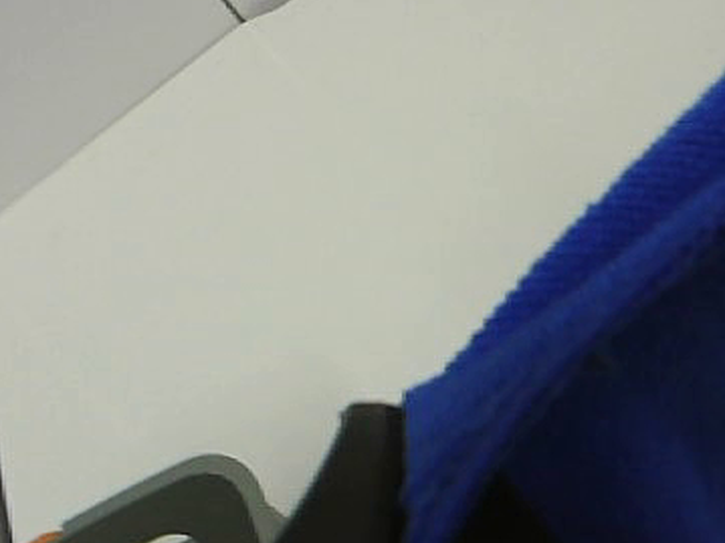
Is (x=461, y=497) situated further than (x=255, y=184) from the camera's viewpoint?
No

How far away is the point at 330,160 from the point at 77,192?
0.316 meters

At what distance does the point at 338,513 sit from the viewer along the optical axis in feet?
0.300

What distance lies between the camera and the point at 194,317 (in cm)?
85.8

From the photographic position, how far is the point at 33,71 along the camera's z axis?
39.36 inches

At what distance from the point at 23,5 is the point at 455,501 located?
3.160ft

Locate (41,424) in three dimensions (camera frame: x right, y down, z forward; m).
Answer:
(-0.276, 0.131, 0.883)

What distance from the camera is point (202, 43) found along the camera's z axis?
1.056m

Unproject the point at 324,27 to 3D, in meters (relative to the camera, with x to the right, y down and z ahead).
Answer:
(-0.039, -0.246, 0.992)

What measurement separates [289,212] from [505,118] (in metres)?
0.206

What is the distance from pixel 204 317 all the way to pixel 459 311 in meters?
0.241

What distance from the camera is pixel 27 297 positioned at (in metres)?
0.991

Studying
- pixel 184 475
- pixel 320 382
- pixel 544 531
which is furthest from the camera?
pixel 320 382

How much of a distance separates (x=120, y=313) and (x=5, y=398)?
131 millimetres

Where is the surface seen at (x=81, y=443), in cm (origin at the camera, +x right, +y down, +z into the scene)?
(-23.2, 14.1, 84.7)

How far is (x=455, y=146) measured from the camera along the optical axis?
81.2 cm

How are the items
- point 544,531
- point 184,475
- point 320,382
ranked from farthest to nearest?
point 320,382, point 184,475, point 544,531

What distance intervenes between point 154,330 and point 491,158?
32.8 centimetres

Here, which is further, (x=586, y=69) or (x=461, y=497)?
(x=586, y=69)

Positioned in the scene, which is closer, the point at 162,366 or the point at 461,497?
the point at 461,497

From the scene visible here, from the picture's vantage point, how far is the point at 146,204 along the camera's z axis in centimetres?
97.9

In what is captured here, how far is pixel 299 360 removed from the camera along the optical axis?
0.775 metres

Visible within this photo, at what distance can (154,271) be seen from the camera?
91.8cm
